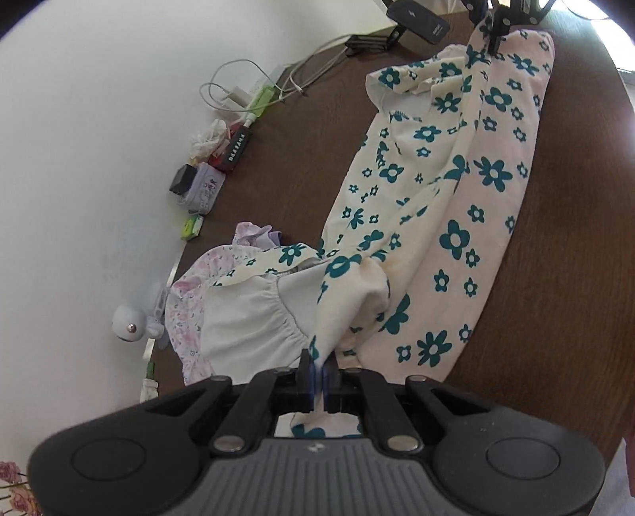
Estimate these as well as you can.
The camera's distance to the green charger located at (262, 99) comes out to 23.9 inches.
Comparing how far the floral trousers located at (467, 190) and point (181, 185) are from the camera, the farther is point (181, 185).
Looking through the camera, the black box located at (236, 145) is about 23.3 inches away.
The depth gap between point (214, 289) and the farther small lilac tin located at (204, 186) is 9.1 inches.
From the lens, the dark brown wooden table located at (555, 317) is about 7.0 inches away.
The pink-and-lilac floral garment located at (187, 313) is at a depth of 16.9 inches.
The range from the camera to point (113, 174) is 19.7 inches.
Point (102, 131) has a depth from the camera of 17.7 inches.
